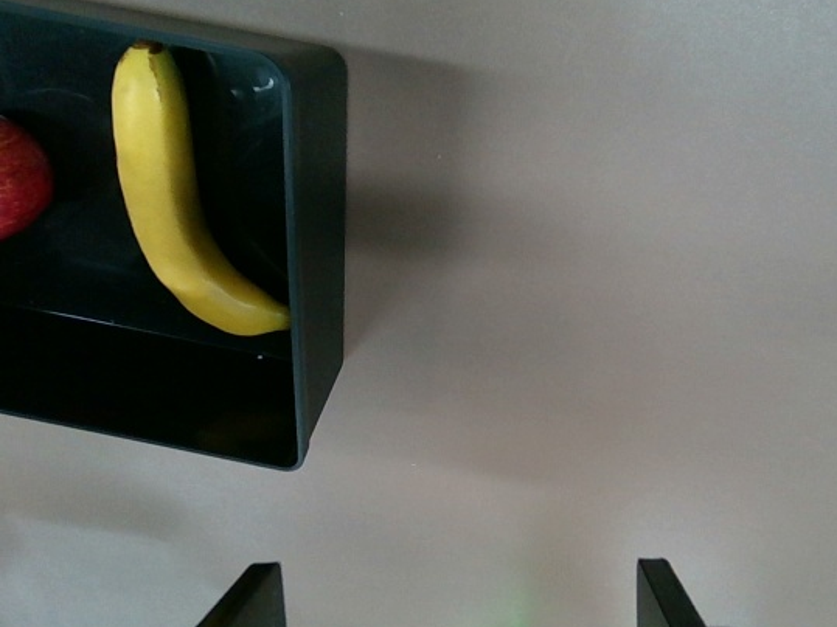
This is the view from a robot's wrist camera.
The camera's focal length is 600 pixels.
**Question:** Sweeping the banana located at [152, 142] away from the apple located at [25, 168] means moving it which way in the image, right or left?
**Answer:** right

**Question:** To crop this photo so the banana located at [152, 142] is cut out but the apple located at [25, 168] stays in, which side should be trimmed: left or right?
**Answer:** right

